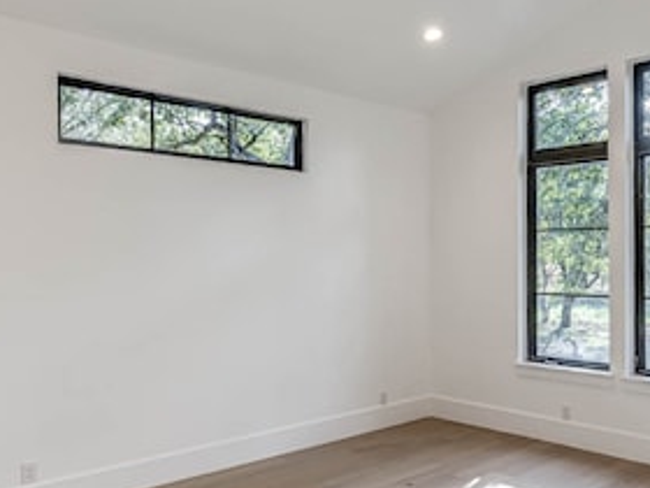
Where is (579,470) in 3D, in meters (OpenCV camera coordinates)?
(1.66, 1.50, 4.20)

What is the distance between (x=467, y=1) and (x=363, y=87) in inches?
47.6

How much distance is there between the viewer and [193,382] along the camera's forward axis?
15.7ft

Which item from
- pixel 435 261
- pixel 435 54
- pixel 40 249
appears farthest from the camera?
pixel 435 261

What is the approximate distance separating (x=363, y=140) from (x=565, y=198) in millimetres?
1725

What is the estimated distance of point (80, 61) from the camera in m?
4.41

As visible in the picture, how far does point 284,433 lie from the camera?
16.8 ft

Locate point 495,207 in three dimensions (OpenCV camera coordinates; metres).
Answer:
(1.41, -0.29, 5.40)

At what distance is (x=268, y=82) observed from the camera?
16.8 ft

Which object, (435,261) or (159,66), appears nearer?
(159,66)

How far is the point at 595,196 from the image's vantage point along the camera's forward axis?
4.73 metres

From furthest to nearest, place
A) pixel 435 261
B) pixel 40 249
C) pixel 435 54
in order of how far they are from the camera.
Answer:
1. pixel 435 261
2. pixel 435 54
3. pixel 40 249

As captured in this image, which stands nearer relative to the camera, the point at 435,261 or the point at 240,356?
the point at 240,356

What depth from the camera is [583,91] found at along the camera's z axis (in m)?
4.85

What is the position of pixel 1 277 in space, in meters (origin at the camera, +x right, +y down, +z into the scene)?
(-1.65, 0.18, 4.14)

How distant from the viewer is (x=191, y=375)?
4767 mm

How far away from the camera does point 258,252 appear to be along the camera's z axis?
16.7 feet

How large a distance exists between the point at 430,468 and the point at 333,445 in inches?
38.6

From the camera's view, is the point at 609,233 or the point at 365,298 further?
the point at 365,298

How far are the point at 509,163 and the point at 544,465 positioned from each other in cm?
235

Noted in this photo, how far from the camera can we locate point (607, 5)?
4.53 metres

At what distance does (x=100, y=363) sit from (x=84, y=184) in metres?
1.06

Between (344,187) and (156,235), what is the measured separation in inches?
60.7
